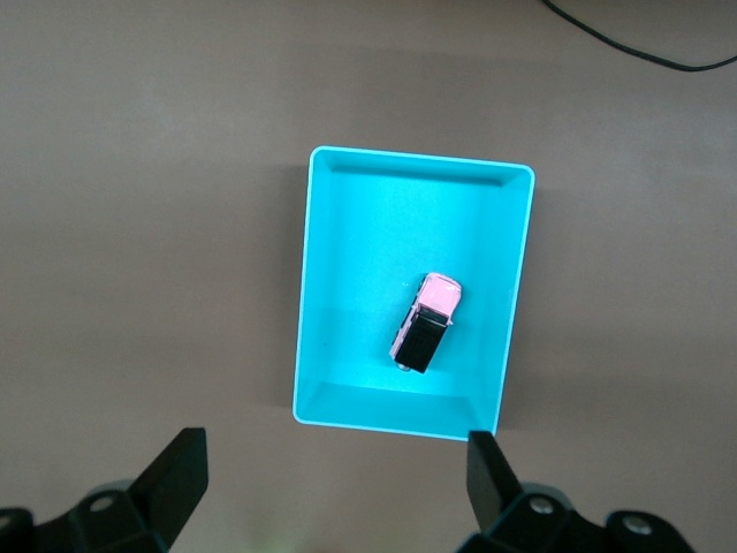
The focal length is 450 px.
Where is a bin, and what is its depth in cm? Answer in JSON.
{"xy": [303, 301], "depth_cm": 51.0}
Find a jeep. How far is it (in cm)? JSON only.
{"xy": [424, 322], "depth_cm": 55.7}
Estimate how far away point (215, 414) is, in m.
0.641
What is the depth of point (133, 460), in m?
0.659
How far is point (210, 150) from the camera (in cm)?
57.8
